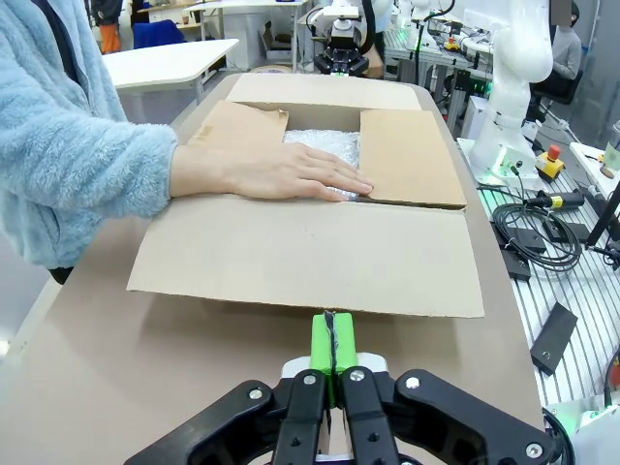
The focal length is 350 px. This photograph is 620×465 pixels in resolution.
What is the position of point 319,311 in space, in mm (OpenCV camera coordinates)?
(4, 70, 387)

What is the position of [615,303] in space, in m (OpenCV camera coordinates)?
(0.659, 0.121, 0.557)

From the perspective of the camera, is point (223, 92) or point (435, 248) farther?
point (223, 92)

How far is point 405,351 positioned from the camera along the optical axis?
0.355 metres

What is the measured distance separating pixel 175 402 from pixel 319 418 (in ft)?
0.907

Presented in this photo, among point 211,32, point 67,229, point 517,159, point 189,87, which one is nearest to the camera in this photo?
point 67,229

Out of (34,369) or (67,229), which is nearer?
(34,369)

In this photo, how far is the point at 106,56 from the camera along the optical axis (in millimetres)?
1352

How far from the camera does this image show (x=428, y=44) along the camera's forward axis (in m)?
2.087

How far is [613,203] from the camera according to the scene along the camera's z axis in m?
0.483

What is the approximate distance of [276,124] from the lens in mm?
532

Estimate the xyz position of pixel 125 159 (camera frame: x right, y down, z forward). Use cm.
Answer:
(-19.6, -9.2, 31.7)

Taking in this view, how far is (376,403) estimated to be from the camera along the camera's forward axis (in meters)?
0.092

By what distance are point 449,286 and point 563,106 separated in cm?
457.2

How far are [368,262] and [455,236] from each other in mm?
99

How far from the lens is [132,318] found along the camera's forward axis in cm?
36.5

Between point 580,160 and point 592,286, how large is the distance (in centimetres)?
53.1

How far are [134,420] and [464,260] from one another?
361mm

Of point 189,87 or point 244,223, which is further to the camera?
point 189,87

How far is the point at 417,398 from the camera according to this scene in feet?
0.301

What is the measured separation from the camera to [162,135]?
33.9 cm

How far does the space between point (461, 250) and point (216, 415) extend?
0.971 ft

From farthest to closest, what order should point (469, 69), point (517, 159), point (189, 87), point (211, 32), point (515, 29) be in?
point (211, 32), point (469, 69), point (189, 87), point (517, 159), point (515, 29)
